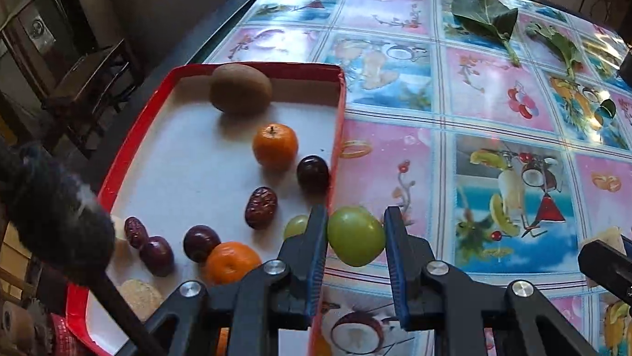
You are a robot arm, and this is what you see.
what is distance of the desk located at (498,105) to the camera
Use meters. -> approx. 0.276 m
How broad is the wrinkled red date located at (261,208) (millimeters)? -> approx. 21 mm
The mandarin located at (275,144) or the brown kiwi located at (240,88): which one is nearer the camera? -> the mandarin
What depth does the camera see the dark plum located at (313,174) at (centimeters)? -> approx. 19.9 cm
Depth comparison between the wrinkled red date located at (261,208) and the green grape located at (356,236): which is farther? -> the wrinkled red date
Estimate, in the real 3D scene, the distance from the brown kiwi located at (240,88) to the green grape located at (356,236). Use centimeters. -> approx. 18.2 cm
